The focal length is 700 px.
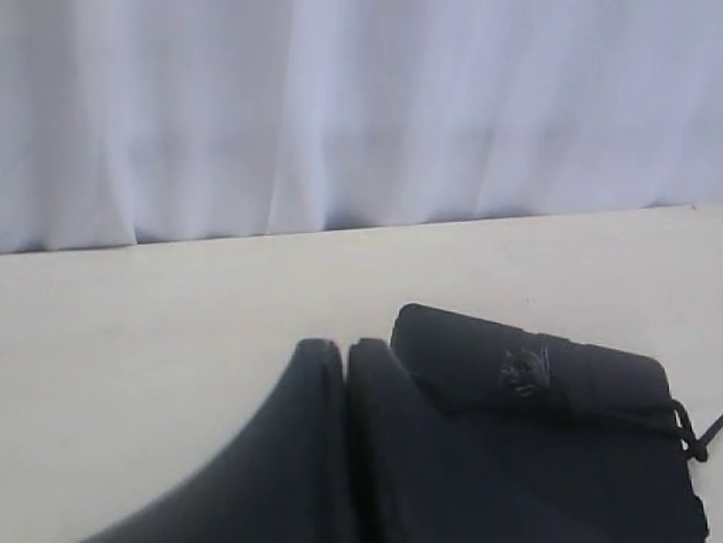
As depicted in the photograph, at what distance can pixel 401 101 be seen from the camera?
686 millimetres

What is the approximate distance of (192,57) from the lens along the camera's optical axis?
0.588 meters

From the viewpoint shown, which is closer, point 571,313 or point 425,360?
point 425,360

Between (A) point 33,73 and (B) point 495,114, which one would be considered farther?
(B) point 495,114

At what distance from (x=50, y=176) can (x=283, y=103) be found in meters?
0.218

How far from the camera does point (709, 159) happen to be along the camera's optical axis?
34.88 inches

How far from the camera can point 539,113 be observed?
2.460 ft

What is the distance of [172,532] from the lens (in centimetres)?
6.2

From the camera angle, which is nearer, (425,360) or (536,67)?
(425,360)

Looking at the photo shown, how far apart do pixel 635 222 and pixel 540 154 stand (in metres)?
0.180

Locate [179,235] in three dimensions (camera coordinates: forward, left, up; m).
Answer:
(0.709, 0.185, 0.037)

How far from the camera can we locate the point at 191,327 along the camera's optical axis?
618 millimetres

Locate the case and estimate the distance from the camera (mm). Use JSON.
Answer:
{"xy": [580, 411], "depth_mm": 499}

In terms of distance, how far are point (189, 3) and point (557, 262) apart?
0.470m

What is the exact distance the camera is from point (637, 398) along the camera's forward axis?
0.527 m

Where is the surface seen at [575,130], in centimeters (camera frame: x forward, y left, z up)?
(78.2, -24.0, 15.8)

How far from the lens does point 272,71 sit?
619mm

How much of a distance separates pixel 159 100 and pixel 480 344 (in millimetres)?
344
